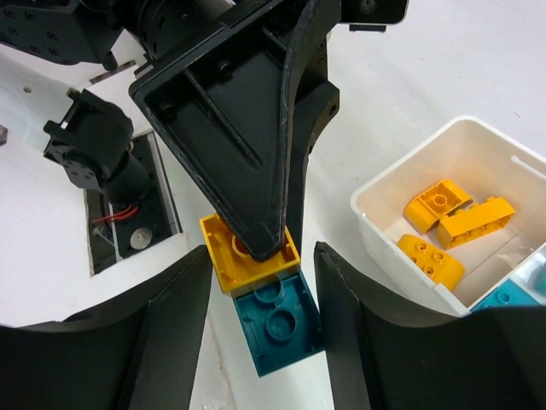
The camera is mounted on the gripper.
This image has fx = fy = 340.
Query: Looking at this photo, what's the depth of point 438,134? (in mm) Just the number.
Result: 297
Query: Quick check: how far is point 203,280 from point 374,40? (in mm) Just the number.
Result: 516
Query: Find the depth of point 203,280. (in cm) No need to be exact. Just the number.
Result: 12
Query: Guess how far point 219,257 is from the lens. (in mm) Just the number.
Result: 131
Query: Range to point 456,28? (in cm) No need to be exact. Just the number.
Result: 49
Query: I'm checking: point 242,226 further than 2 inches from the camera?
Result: Yes
